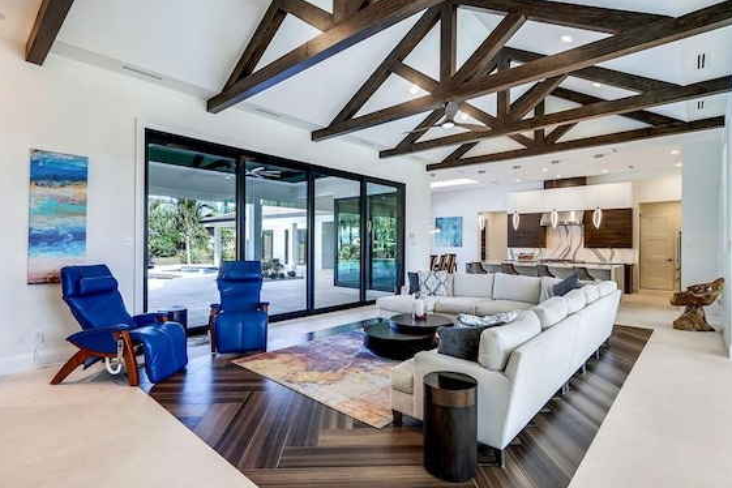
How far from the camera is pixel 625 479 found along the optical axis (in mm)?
2158

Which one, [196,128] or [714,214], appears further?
[714,214]

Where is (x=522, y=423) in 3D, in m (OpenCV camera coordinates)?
(1.04, 1.20, 2.49)

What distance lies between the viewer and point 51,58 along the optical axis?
4274 mm

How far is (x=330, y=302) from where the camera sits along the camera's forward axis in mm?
7684

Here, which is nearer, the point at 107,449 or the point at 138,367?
the point at 107,449

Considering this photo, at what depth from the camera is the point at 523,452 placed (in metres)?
2.45

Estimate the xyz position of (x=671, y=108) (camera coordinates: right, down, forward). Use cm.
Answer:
(489, -215, 610)

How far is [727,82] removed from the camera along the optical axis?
461cm

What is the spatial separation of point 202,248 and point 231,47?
283 cm

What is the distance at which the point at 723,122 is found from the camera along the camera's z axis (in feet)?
19.5

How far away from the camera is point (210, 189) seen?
5890 mm

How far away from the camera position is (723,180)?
594cm

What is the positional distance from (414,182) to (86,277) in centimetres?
702

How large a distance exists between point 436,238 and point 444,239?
384 millimetres

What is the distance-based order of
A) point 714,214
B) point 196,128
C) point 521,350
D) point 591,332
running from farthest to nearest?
1. point 714,214
2. point 196,128
3. point 591,332
4. point 521,350

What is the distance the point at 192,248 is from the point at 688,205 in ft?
28.3

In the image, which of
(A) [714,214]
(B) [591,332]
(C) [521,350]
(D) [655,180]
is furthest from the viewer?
(D) [655,180]

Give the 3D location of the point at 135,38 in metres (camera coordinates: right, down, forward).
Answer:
(-2.54, -2.26, 4.30)

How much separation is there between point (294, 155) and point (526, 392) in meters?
5.43

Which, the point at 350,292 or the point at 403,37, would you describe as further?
the point at 350,292

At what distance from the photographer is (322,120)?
21.5 feet

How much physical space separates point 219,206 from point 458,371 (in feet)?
15.3
